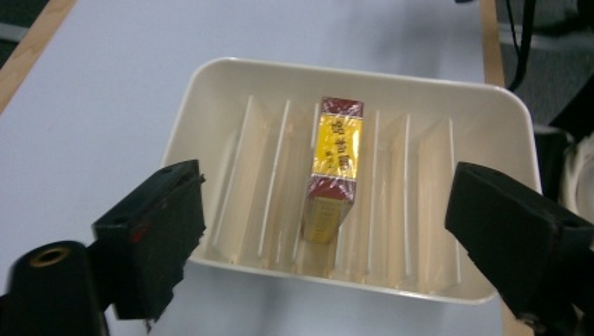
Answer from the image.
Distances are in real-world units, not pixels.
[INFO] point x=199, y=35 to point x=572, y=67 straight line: 142.1 cm.
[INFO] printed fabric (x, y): Not found.
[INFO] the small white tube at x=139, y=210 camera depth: No small white tube in view.
